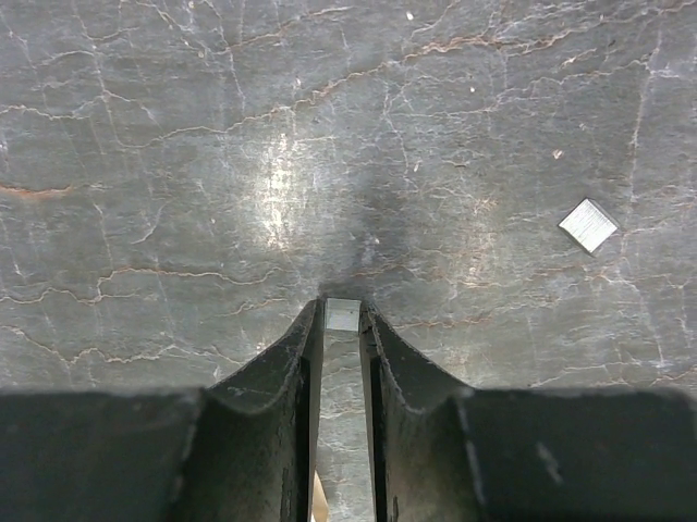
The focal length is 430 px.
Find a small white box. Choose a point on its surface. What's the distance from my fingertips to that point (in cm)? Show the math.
Where the fingertips would meet: pixel (340, 313), depth ≈ 14.9 cm
Small white box: pixel (589, 225), depth ≈ 13.8 cm
Ahead = object depth - fingertip depth = 13.8 - 14.9 = -1.1 cm
Right of the fingertips ≈ 8.2 cm
Down from the fingertips ≈ -3.0 cm
Straight-line distance = sqrt(ahead^2 + right^2 + down^2) = sqrt((-1.1)^2 + 8.2^2 + (-3.0)^2) = 8.8 cm
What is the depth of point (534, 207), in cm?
13.9
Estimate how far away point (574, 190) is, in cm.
13.7
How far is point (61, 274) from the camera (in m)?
0.162
